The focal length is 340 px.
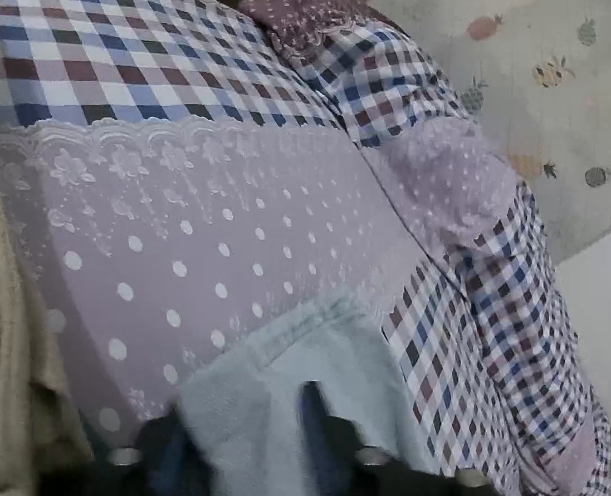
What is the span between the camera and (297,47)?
20.90 inches

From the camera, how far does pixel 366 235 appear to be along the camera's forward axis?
399 millimetres

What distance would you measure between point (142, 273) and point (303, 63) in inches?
20.04

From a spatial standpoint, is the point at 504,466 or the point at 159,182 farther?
the point at 504,466

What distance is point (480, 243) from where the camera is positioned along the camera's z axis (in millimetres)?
572

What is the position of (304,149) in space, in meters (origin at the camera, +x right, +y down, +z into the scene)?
(0.002, -0.113, 0.386)

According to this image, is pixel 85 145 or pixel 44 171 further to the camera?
pixel 85 145

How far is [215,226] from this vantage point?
22.0 centimetres

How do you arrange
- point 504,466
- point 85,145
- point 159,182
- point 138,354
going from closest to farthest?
point 138,354 → point 85,145 → point 159,182 → point 504,466

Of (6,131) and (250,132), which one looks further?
(250,132)

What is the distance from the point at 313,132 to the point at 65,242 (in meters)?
0.36

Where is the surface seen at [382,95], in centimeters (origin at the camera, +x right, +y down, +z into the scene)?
(14.6, -27.7, 57.1)

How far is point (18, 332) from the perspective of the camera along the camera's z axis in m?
0.06

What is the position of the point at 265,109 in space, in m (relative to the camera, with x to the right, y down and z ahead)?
(-0.039, -0.158, 0.367)

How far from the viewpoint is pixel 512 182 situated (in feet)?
2.04

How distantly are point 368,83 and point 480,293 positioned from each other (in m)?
0.44

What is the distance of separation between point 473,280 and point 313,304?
48.8 centimetres

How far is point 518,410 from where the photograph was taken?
637 mm

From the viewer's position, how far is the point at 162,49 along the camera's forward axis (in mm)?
278

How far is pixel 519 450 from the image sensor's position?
0.65 metres

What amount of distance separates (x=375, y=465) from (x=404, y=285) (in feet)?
1.22

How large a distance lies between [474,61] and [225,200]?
1070 mm

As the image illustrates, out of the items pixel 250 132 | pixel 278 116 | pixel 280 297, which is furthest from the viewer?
pixel 278 116
